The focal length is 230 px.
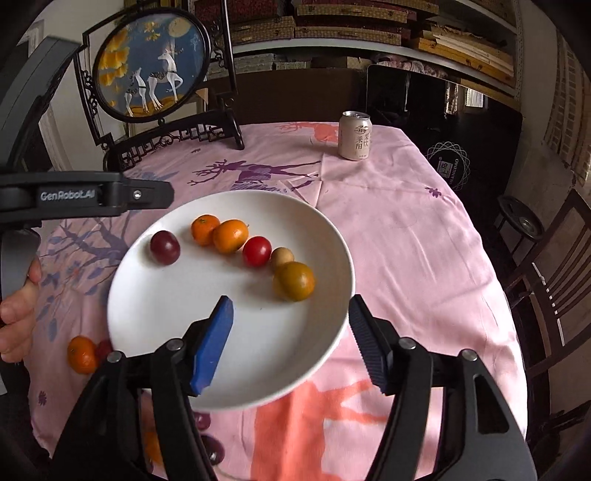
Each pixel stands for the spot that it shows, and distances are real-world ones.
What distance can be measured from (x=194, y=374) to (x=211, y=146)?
0.56 meters

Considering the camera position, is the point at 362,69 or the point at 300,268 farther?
the point at 362,69

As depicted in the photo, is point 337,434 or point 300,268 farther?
point 300,268

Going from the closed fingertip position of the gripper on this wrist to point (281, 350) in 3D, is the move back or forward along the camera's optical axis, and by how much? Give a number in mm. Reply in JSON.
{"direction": "forward", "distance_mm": 46}

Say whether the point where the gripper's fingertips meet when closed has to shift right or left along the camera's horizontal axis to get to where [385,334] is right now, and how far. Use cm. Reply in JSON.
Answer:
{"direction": "right", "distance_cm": 3.7}

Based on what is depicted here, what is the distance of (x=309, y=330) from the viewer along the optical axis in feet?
0.59

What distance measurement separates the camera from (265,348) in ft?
0.58

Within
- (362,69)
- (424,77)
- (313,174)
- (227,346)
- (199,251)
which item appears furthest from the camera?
(362,69)

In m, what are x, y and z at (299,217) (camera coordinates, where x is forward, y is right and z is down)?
(0.262, 0.008, -0.028)

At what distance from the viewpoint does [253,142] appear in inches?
20.15

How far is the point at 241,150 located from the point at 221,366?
1.478 ft

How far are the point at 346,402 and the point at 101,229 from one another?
1.532ft

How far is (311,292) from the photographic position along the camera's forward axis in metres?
0.20

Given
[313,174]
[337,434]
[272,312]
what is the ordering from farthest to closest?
1. [313,174]
2. [272,312]
3. [337,434]

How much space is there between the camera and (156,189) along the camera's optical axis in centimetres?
12.5

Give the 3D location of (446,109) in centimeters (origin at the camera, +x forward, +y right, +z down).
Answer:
(169.9, 163.4, -140.4)

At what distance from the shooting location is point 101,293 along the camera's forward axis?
8.71 inches

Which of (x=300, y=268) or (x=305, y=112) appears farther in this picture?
(x=305, y=112)

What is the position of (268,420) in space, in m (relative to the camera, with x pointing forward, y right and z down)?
(0.137, -0.019, 0.140)

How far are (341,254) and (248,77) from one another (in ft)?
3.87

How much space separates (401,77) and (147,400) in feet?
4.15

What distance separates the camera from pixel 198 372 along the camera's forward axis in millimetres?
68

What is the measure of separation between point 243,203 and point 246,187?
72mm

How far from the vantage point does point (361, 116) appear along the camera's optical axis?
38.0 cm

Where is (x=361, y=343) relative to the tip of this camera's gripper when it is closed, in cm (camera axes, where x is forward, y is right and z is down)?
(-3.5, 3.1, 1.1)

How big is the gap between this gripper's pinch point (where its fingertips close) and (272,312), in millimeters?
81

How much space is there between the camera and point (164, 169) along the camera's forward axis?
1.466 ft
